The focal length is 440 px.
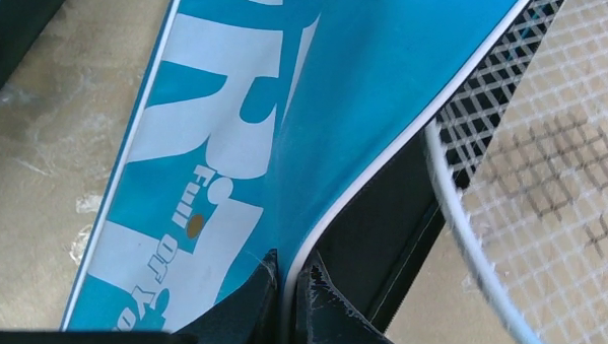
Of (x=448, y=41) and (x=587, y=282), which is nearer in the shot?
(x=448, y=41)

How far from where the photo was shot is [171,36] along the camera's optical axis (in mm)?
251

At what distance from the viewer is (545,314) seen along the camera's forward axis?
295mm

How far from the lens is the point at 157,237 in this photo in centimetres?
23.7

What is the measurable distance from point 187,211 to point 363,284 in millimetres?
110

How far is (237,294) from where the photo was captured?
0.10m

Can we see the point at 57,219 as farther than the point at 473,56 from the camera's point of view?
Yes

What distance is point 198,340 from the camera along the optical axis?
72 mm

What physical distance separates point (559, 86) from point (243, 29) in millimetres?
222

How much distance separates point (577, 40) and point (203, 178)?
10.90 inches

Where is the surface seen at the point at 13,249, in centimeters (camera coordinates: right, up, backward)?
(-15.4, -4.1, -23.4)

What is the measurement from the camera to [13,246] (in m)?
0.23

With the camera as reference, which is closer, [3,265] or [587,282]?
[3,265]

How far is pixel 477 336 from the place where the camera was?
0.933ft

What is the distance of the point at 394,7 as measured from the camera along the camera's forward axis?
150 millimetres

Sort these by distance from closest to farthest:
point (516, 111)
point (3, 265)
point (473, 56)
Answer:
point (473, 56)
point (3, 265)
point (516, 111)

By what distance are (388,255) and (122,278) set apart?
15.0cm

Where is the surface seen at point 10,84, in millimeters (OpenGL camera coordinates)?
(-156, 46, -237)

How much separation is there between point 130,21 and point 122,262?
0.437 feet

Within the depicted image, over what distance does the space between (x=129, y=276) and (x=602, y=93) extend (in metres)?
0.34

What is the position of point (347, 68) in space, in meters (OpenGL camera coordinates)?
(0.015, 0.036, -0.152)

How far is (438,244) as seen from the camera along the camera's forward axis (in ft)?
0.92

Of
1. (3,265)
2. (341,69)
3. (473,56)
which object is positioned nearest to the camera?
(473,56)
